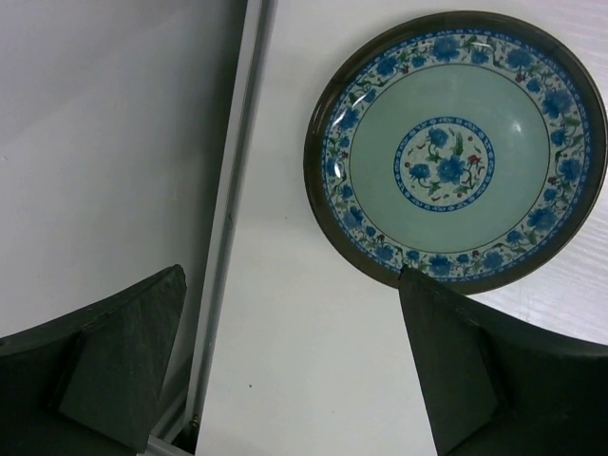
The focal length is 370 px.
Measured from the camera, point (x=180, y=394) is 43.7 cm away.
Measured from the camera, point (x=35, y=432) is 6.9 cm away.
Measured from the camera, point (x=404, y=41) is 18.4 cm away.
